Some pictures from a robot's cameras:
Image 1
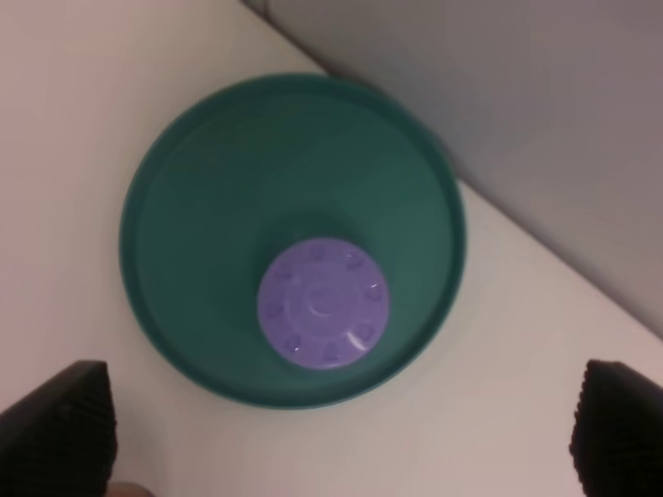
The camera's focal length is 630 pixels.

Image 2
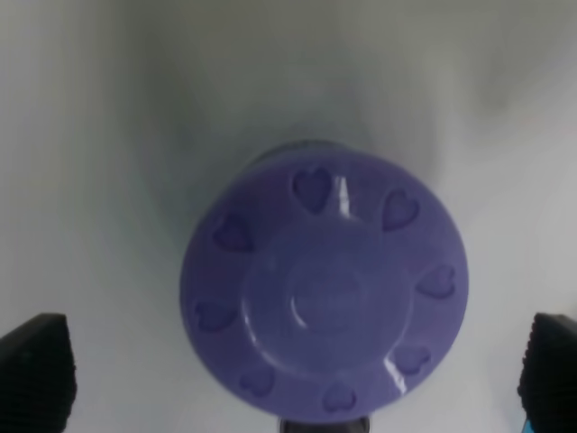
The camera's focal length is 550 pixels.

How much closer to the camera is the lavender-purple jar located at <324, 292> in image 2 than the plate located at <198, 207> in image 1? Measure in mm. 288
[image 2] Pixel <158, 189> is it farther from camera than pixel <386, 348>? yes
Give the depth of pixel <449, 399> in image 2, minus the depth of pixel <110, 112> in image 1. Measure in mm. -235
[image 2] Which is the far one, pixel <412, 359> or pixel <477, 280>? pixel <477, 280>
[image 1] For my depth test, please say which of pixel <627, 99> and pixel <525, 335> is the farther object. pixel <525, 335>
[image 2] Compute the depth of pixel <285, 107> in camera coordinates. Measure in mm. 177
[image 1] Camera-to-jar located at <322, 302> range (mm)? 382
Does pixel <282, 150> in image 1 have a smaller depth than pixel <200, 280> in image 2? no
